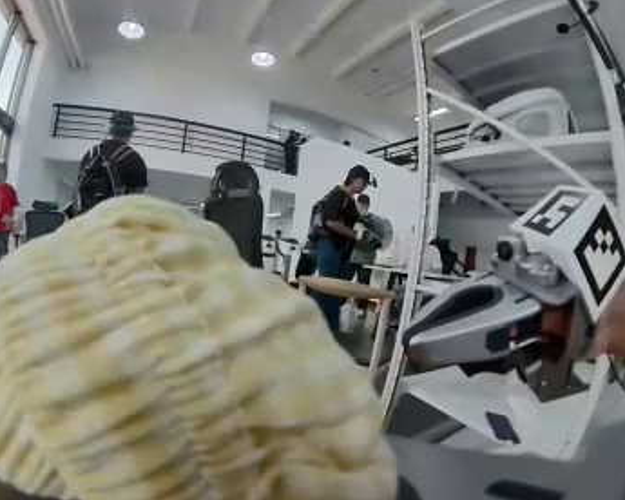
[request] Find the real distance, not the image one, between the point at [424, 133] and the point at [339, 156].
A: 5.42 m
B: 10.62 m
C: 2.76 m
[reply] A
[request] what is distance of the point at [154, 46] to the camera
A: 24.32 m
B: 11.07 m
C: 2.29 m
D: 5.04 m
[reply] D
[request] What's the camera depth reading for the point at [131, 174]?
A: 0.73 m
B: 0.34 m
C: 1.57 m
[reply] C
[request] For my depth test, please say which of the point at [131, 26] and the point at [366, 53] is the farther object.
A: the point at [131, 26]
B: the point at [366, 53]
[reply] B
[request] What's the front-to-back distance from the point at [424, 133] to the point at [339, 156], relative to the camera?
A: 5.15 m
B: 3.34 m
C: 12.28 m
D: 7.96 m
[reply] A
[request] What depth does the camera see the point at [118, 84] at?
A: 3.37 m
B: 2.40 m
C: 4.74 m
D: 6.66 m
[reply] C
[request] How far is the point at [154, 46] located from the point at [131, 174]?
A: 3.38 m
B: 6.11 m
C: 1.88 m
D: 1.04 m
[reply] B
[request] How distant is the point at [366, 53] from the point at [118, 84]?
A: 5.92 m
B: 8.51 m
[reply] A
